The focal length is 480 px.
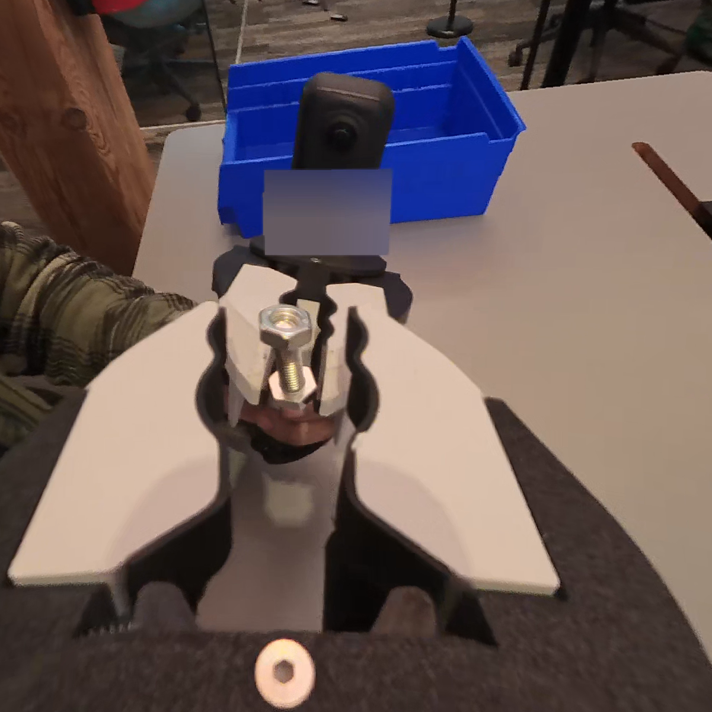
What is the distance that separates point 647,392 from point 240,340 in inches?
14.30

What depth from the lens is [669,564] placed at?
1.102 feet

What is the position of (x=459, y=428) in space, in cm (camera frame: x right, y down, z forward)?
(1.7, 1.3, 9.0)

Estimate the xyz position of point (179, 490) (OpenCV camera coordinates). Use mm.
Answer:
(-27, 20, 70)

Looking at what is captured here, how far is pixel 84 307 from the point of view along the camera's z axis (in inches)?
14.13

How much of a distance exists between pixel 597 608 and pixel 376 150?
0.723 ft

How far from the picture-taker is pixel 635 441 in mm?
385

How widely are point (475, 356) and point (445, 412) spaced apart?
345 mm

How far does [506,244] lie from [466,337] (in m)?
0.13

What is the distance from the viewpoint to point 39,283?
0.36 meters

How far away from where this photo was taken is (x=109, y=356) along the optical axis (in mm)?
346

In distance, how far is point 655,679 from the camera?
0.06m

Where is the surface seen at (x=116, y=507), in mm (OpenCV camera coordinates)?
(-36, 22, 66)

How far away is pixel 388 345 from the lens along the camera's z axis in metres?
0.11

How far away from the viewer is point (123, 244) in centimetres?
82.3

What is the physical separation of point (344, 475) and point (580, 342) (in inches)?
16.05

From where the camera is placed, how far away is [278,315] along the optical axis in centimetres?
13.1
